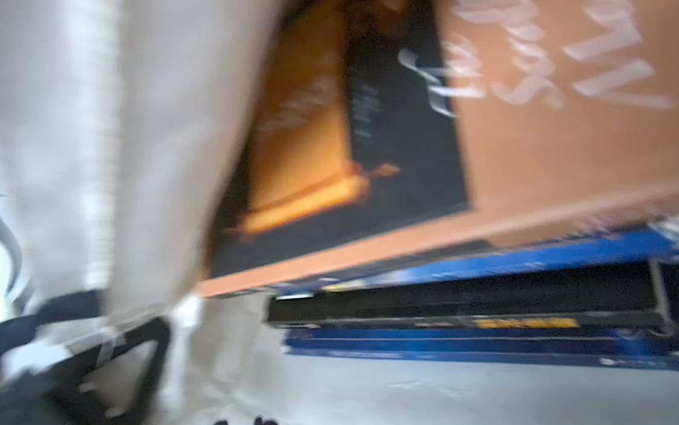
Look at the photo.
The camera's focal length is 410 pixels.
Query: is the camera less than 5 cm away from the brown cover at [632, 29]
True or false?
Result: false
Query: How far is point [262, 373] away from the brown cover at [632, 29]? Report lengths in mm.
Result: Estimated: 261 mm.
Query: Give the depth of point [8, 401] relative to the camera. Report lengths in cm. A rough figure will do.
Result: About 17 cm.
